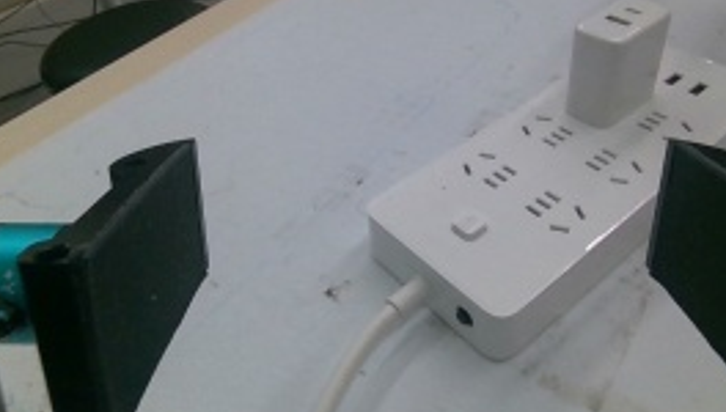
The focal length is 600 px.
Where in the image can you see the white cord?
(336, 385)

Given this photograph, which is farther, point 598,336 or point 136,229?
point 598,336

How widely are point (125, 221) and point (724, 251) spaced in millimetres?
82

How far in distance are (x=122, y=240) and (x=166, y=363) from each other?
0.205 metres

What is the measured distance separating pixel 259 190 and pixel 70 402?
0.268 metres

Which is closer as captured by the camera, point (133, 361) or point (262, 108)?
point (133, 361)

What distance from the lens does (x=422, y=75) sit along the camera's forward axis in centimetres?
40.2

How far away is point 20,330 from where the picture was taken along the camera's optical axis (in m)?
0.074

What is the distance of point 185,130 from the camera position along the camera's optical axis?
38.5cm

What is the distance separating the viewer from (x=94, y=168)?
1.206 ft

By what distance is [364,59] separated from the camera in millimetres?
427

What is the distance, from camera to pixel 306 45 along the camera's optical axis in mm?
450

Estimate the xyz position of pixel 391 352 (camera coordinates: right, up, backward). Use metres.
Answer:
(0.012, -0.061, -0.252)

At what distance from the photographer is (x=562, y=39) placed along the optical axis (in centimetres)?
41.5

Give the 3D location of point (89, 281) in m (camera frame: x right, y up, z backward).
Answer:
(-0.030, -0.008, -0.066)

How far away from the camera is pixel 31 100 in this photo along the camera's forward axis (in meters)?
1.769

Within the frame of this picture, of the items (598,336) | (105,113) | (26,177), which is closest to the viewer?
(598,336)

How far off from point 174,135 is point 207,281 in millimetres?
131
